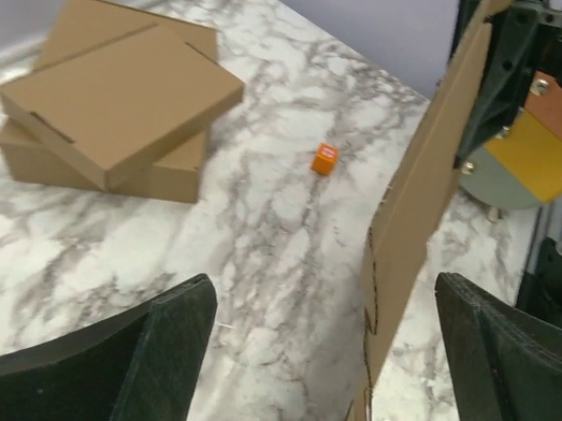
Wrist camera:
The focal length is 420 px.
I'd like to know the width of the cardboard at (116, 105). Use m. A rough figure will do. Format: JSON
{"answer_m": 0.20}
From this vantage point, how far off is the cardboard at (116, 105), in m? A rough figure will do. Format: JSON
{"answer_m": 0.42}
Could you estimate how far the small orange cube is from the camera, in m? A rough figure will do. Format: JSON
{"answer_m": 0.57}
